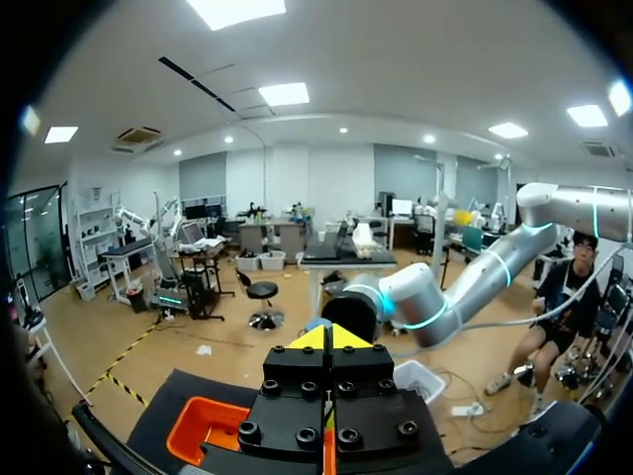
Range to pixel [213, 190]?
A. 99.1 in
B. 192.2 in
B. 192.2 in

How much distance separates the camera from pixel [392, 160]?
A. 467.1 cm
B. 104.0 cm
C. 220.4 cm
A. 467.1 cm

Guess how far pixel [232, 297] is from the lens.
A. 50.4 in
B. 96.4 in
B. 96.4 in

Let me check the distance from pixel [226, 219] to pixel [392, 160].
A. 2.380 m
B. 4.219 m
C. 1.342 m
B. 4.219 m

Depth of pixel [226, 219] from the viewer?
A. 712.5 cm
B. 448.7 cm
B. 448.7 cm

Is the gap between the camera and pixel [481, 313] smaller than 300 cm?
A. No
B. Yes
B. Yes

